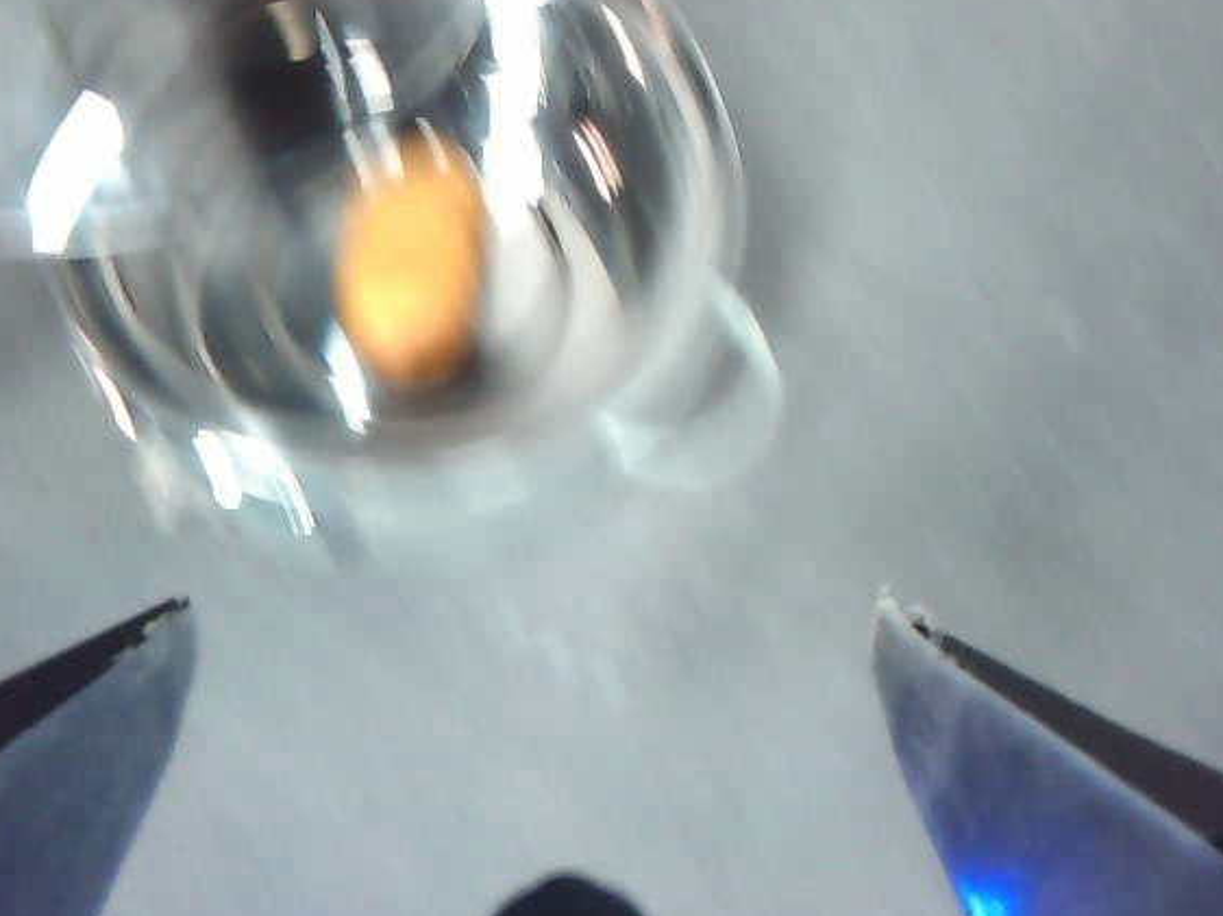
What's the real length of the potato, longest dimension?
A) 7.6 centimeters B) 11.4 centimeters C) 5.0 centimeters
Answer: B) 11.4 centimeters
Can you estimate how wide the potato actually is?
A) 9.6 centimeters B) 6.0 centimeters C) 15.6 centimeters
Answer: B) 6.0 centimeters
how far is the potato at (412, 268) from the pot at (582, 353) in real life
A) 4.3 centimeters B) 8.9 centimeters
Answer: B) 8.9 centimeters
